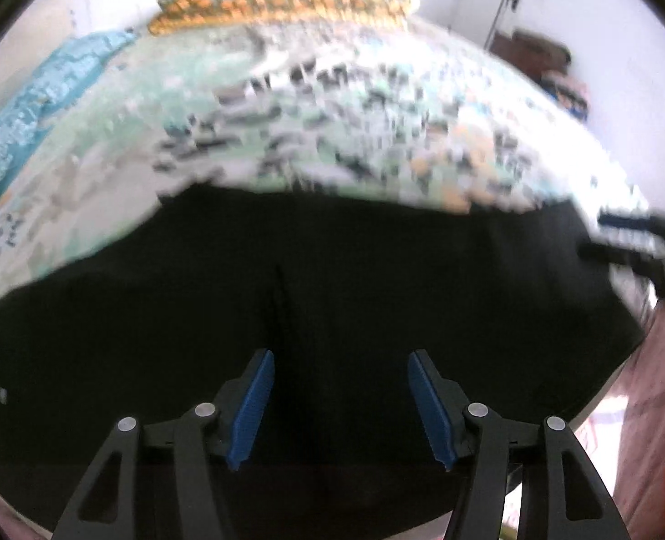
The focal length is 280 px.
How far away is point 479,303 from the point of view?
174 millimetres

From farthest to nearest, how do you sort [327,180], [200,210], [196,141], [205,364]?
[196,141] → [327,180] → [200,210] → [205,364]

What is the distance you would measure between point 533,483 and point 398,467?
0.09m

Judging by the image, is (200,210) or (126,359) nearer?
(126,359)

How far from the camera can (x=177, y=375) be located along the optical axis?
0.432ft

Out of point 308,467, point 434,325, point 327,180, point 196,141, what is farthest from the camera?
point 196,141

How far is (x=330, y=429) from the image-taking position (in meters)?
0.13

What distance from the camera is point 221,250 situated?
0.17 m

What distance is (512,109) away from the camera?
425 mm

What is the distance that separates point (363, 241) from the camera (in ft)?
0.62

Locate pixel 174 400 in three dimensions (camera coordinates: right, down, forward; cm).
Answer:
(-8.7, 7.0, 12.4)

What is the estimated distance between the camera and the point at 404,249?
0.19m

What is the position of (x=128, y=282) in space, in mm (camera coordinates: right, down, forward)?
(-139, 7, 155)

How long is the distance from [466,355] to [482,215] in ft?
0.44

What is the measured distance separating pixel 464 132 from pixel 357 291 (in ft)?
1.01

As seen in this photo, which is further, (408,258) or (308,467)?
(408,258)

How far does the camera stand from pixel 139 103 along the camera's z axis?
0.33m

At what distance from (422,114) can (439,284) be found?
0.28 m

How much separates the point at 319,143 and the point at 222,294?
0.19 m

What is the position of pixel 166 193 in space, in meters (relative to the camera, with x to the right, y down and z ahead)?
(-0.154, -0.073, 0.223)

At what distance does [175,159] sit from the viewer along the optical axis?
0.25 meters

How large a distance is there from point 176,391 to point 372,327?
0.390 ft

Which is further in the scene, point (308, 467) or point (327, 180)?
point (327, 180)
